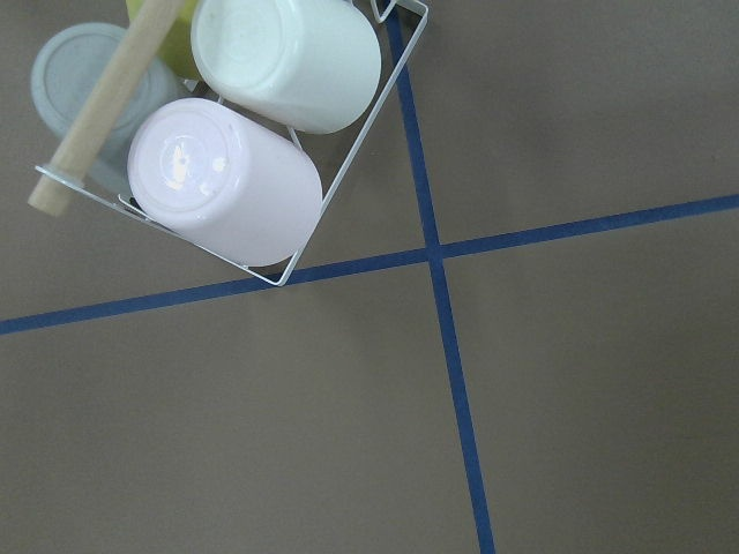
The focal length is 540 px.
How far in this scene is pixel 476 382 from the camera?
1.219 ft

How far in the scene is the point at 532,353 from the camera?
0.371 meters

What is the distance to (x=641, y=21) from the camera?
387 millimetres

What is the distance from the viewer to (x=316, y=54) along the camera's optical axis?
245 millimetres

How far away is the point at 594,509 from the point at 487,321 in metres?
0.144

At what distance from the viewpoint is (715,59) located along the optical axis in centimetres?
38.2

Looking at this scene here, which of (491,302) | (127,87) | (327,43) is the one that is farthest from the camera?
(491,302)

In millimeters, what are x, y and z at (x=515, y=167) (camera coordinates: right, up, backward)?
(104, 80, -383)

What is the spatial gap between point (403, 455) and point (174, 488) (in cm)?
16.2

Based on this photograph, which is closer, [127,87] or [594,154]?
[127,87]

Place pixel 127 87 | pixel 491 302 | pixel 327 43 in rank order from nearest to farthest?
pixel 127 87
pixel 327 43
pixel 491 302

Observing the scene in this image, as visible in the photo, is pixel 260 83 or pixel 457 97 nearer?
pixel 260 83

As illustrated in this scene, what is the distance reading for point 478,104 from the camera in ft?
1.274

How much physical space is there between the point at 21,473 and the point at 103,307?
0.132 metres

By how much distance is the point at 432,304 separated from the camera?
37.8cm

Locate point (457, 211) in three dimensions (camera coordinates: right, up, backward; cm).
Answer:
(6.2, 4.9, -38.2)

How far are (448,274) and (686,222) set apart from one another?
0.555 feet

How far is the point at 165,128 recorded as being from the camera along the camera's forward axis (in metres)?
0.230

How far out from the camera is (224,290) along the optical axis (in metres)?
0.386

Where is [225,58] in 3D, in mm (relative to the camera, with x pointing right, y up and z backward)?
(-64, 99, -239)

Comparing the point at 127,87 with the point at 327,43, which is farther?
the point at 327,43

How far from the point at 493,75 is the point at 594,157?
93 millimetres

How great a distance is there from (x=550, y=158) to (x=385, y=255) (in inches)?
5.36
